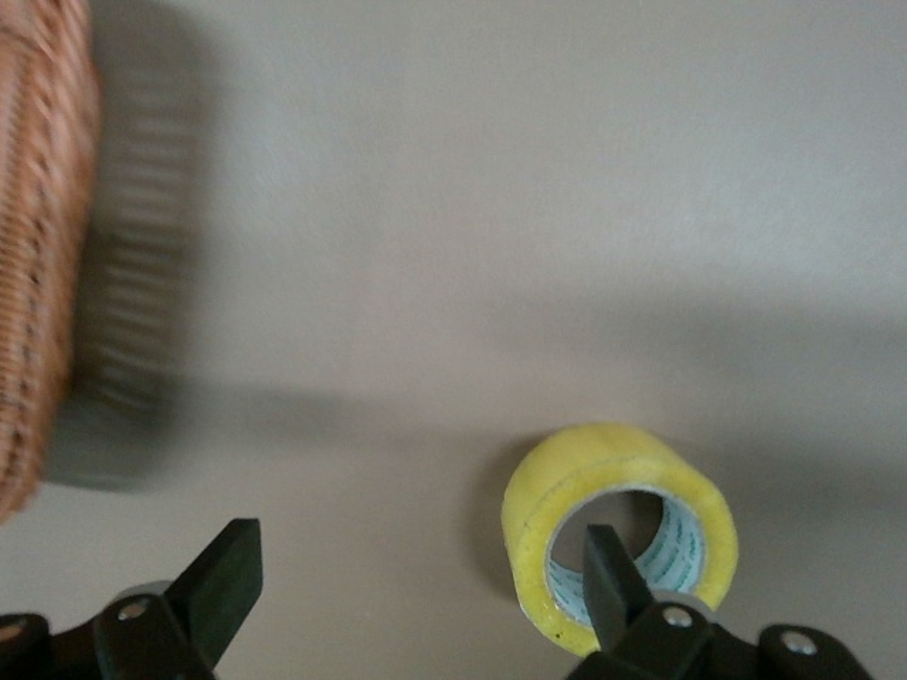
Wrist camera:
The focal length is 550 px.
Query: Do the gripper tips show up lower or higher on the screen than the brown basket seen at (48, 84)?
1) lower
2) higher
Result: 1
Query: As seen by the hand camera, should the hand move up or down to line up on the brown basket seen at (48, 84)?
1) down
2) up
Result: 2
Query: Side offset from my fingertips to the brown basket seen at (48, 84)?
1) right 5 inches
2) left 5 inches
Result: 2
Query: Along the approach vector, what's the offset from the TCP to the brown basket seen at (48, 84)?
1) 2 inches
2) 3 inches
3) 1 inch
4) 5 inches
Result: 1
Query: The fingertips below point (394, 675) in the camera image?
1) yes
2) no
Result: 2
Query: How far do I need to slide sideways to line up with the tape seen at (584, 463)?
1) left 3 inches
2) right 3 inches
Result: 2
